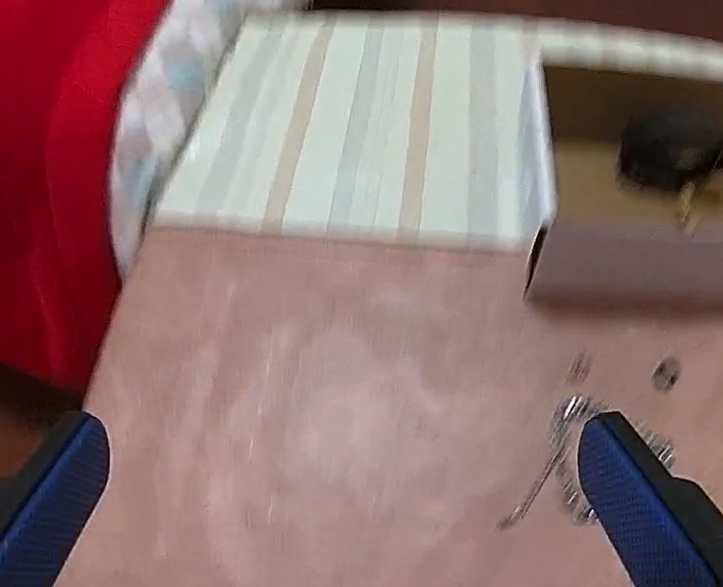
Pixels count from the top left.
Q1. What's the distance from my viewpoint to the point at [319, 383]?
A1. 30.8 cm

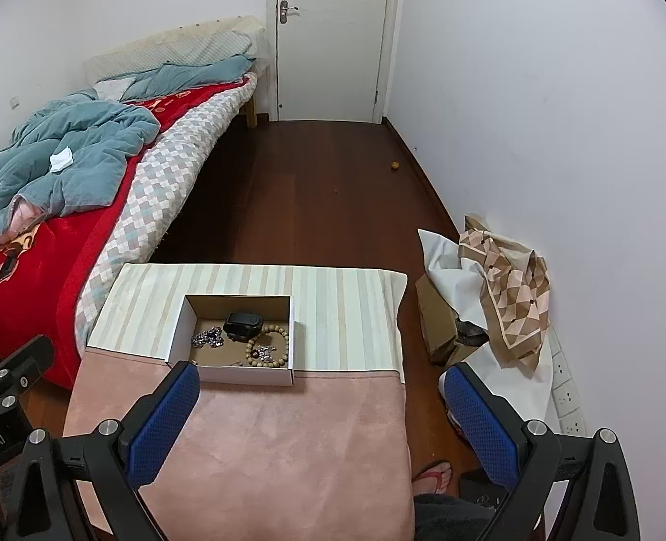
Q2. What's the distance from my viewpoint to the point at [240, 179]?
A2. 160.2 cm

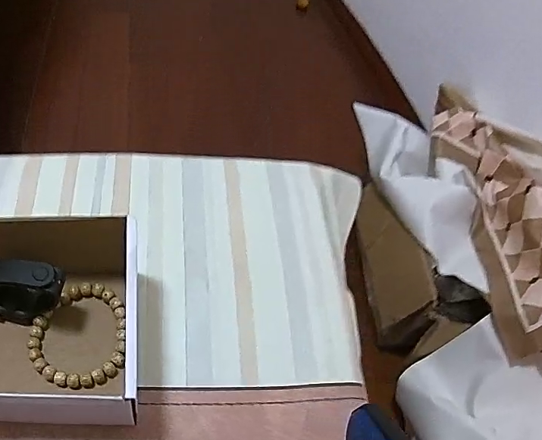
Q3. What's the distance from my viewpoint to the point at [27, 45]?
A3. 122.7 cm

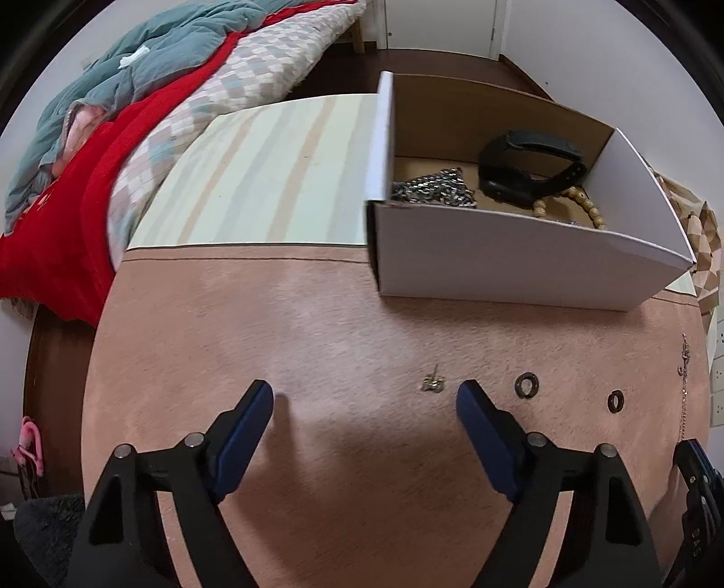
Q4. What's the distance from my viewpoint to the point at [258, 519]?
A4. 10.5 cm

